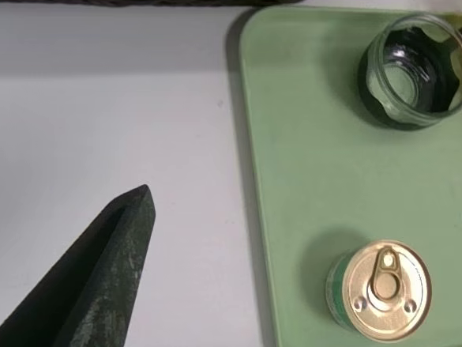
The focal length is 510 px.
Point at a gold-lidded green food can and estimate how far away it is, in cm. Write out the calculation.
Pixel: (377, 277)
Edges: (333, 315), (428, 272)
Size in the image = √((428 − 333)² + (315 − 272)²) = 104 px
True size ≈ 7.0 cm
Depth = focal length × true size / size in the image = 510 × 7.0 / 104 = 34.3 cm
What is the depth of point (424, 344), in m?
0.374
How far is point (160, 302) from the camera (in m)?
0.322
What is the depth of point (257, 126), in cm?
35.4
